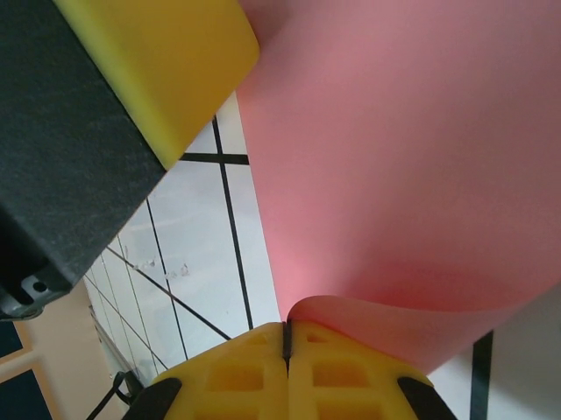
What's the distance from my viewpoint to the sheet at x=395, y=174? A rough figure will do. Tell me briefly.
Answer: 8 cm from the camera.
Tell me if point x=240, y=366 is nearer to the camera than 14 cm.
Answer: Yes.
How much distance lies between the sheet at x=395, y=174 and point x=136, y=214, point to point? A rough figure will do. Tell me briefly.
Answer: Close to 21 cm.
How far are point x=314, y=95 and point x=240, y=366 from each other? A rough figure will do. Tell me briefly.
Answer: roughly 7 cm
